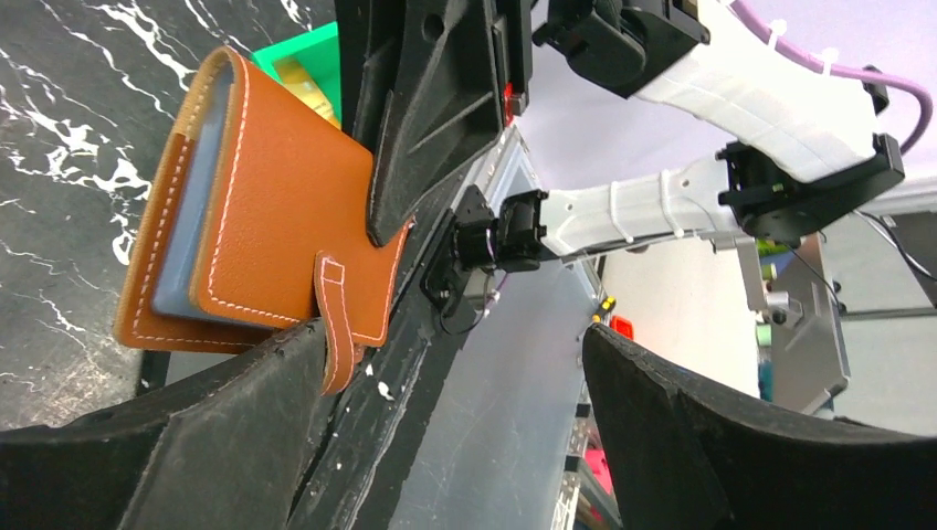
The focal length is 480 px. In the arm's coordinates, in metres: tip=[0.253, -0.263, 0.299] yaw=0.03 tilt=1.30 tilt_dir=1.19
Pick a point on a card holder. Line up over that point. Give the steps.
Card holder: at (255, 260)
Spot straight below the gripper: (348, 332)
Gap right in the image ≈ -0.051 m
Gap up in the image ≈ 0.016 m
Image right, in the arm's axes = (cos(yaw), sin(yaw)) = (cos(0.03), sin(0.03)) = (1.000, 0.030)
Image up, in the arm's axes = (-sin(yaw), cos(yaw)) = (-0.030, 1.000)
Move = gap right · image right + gap up · image up = -0.051 · (1.000, 0.030) + 0.016 · (-0.030, 1.000) = (-0.051, 0.014) m
New position = tip + move = (0.253, -0.263) + (-0.051, 0.014) = (0.202, -0.249) m
Distance to move = √((-0.051)² + 0.014²) = 0.053 m
Already lined up (within 0.02 m)? 0.053 ≥ 0.02, so no
